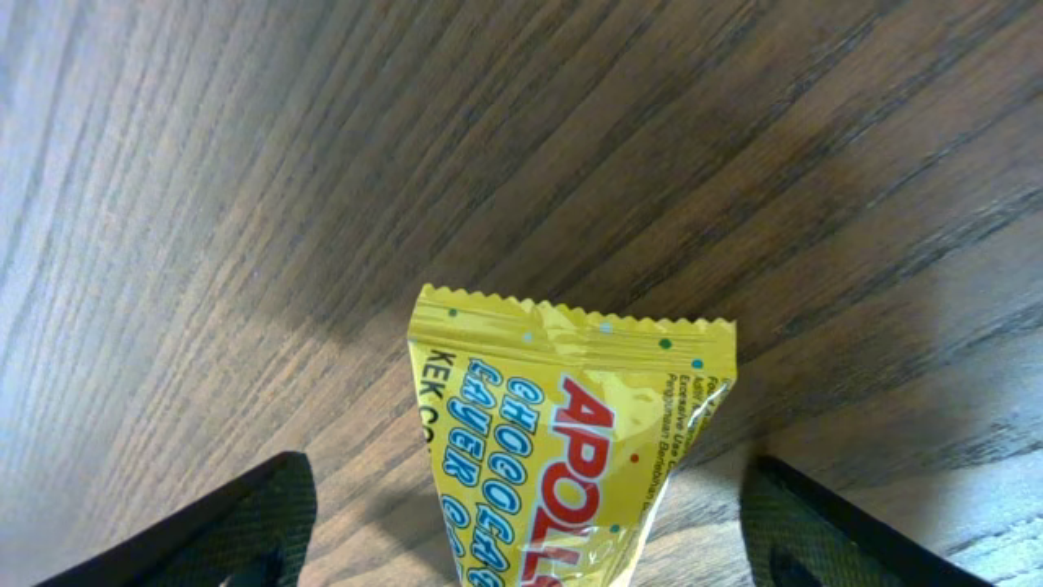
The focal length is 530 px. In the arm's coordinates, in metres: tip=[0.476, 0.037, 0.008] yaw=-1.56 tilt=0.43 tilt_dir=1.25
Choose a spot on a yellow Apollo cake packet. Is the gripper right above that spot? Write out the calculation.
Yellow Apollo cake packet: at (571, 393)
Where the gripper would land: (519, 481)
Error right in the picture ≈ 0.010 m
Error up in the picture ≈ 0.024 m
Picture right, in the arm's axes = (cos(yaw), sin(yaw)) = (cos(-1.56), sin(-1.56)) = (0.011, -1.000)
Picture up, in the arm's axes = (-sin(yaw), cos(yaw)) = (1.000, 0.011)
Move = error right * picture right + error up * picture up = 0.010 * (0.011, -1.000) + 0.024 * (1.000, 0.011) = (0.024, -0.010) m
Goal = tip + move = (0.476, 0.037) + (0.024, -0.010) = (0.500, 0.027) m
Distance to move = sqrt(0.024^2 + (-0.010)^2) = 0.026 m
Lined up (within 0.02 m)? 0.026 >= 0.02, so no
